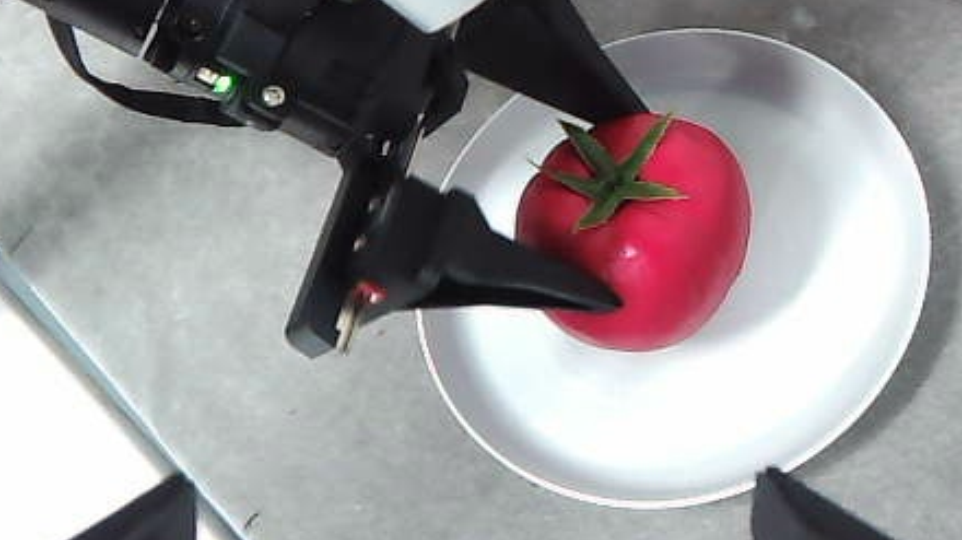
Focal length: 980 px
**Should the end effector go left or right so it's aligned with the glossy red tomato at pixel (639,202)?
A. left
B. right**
B

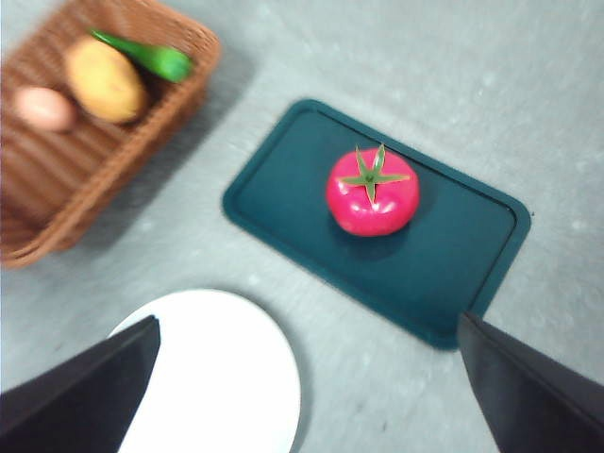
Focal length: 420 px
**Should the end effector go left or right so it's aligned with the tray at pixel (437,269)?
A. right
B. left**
A

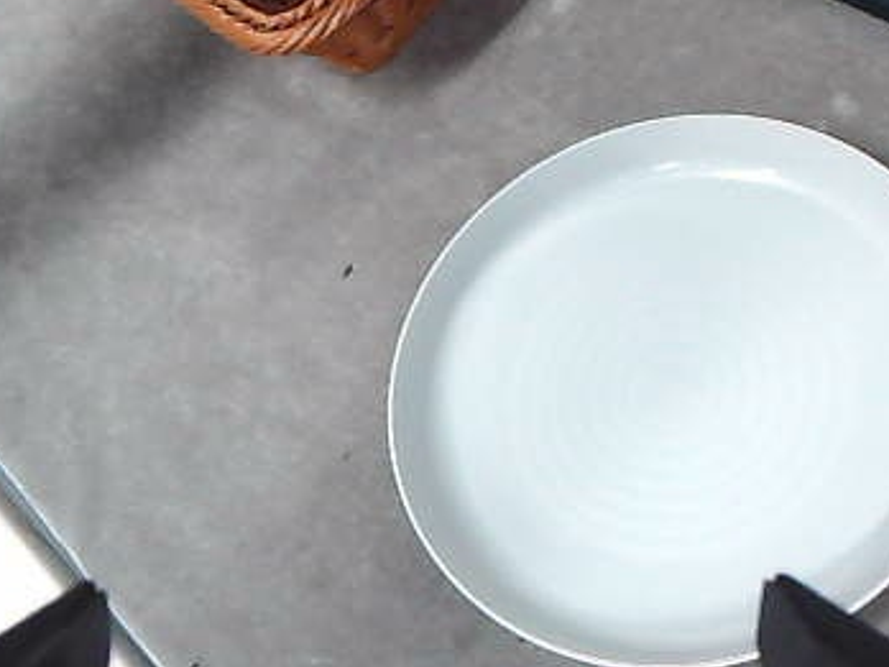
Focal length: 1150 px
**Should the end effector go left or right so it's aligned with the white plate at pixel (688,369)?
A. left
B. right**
B

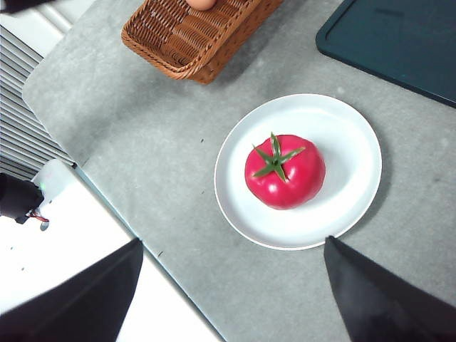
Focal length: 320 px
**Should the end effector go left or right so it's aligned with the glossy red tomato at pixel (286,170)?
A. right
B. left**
A

